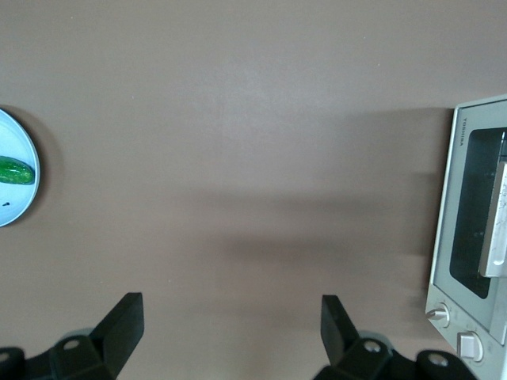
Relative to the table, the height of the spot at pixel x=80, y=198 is 0 cm.
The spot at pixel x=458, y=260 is 7 cm above the table.
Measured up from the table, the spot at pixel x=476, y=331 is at 15 cm.
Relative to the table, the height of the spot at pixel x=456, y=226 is 6 cm.
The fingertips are 39 cm off the table.
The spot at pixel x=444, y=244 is 4 cm above the table.
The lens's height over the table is 53 cm.
